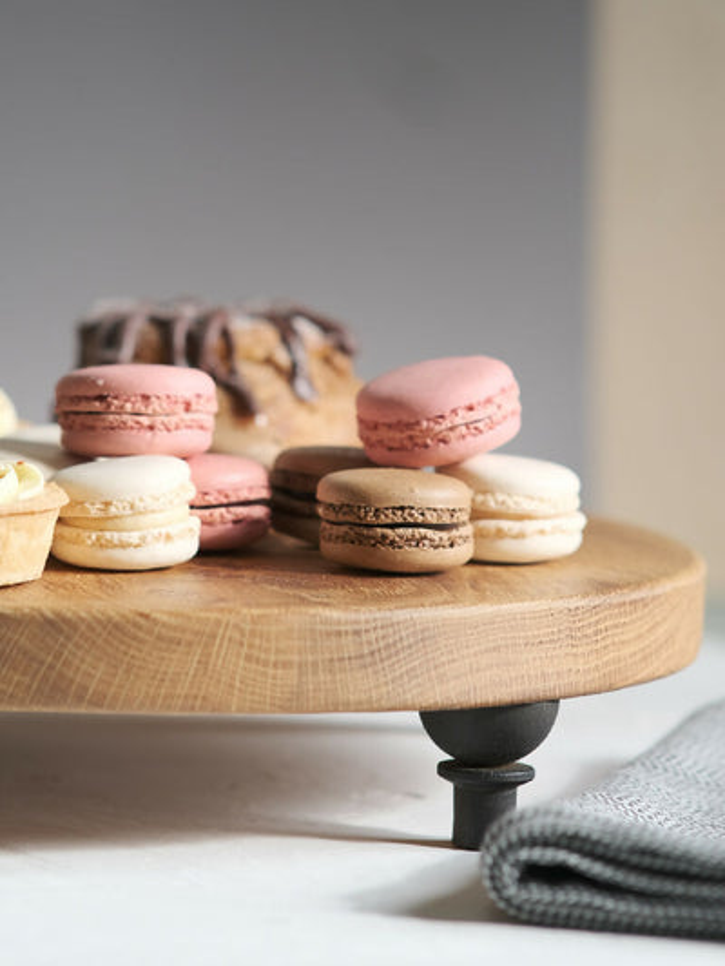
Operator: Depth comparison between the chocolate drizzled pastry located at x=209, y=339 and the pink macaron located at x=439, y=412: which is farther?
Robot: the chocolate drizzled pastry
Operator: Depth comparison between the black metal stand foot located at x=486, y=760 and point x=278, y=406: which is farther?
Robot: point x=278, y=406
Operator: Depth comparison between point x=294, y=620 and point x=225, y=544: which is farther?
Robot: point x=225, y=544
Operator: Let me know the depth of the chocolate macaron located at x=394, y=521.
Robot: 58.8 cm
